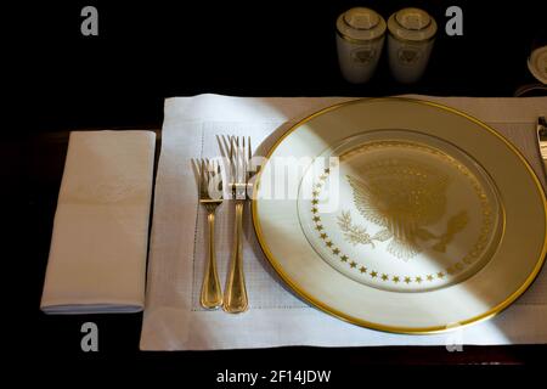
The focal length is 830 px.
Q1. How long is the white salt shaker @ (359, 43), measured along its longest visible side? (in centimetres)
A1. 8.5

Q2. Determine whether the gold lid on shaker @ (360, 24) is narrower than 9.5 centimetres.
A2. yes

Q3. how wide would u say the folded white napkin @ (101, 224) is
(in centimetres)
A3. 9.8

